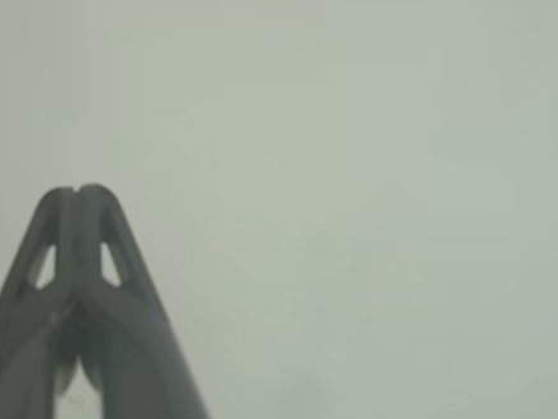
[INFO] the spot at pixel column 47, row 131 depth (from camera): 619 mm
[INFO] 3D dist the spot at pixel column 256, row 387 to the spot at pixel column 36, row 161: 498 mm
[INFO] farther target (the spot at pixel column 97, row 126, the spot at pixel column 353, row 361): the spot at pixel column 353, row 361
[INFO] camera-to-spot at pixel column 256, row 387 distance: 957 mm
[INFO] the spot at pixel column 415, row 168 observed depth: 766 mm
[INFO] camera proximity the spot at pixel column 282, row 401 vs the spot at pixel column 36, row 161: the spot at pixel column 36, row 161
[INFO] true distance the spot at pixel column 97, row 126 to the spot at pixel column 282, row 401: 551 mm
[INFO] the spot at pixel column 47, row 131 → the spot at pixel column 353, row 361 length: 559 mm
